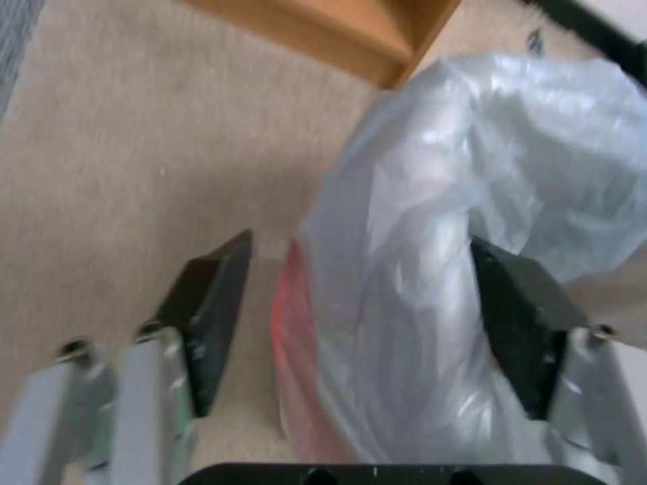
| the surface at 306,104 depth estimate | 0.429 meters |
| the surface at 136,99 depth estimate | 0.350 meters |
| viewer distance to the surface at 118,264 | 0.296 meters |
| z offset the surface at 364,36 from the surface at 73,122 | 0.090 meters |
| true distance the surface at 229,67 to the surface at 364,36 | 0.169 meters |
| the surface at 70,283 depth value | 0.276 meters |
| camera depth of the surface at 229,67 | 0.400 meters |
